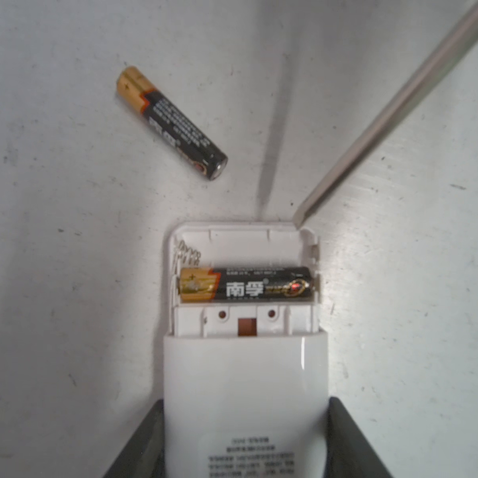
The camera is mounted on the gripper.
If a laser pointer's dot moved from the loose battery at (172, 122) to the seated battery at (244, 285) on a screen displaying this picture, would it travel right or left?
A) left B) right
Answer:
B
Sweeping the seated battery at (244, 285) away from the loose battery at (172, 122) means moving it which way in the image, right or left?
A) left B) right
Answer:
B
